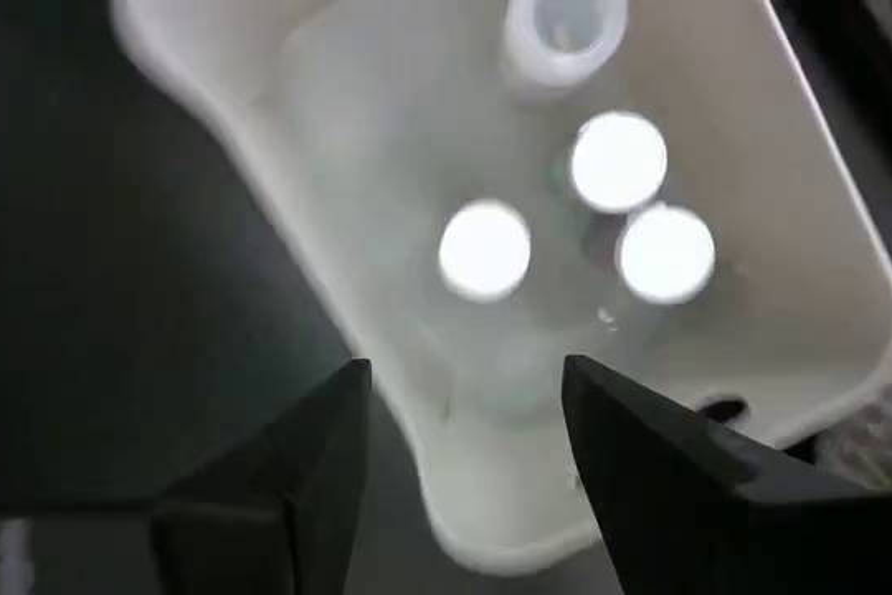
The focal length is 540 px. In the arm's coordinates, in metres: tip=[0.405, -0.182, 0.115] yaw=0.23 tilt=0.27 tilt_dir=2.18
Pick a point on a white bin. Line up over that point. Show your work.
White bin: pixel (828, 281)
Spot straight below the gripper: (483, 308)
Gap right in the image ≈ 0.094 m
Gap up in the image ≈ 0.017 m
Image right, in the arm's axes = (cos(yaw), sin(yaw)) = (cos(0.23), sin(0.23)) = (0.974, 0.228)
Image up, in the arm's axes = (-sin(yaw), cos(yaw)) = (-0.228, 0.974)
Move = gap right · image right + gap up · image up = 0.094 · (0.974, 0.228) + 0.017 · (-0.228, 0.974) = (0.088, 0.038) m
New position = tip + move = (0.405, -0.182) + (0.088, 0.038) = (0.493, -0.144) m
Distance to move = √(0.088² + 0.038²) = 0.096 m
Lined up already (within 0.02 m)? 0.096 ≥ 0.02, so no
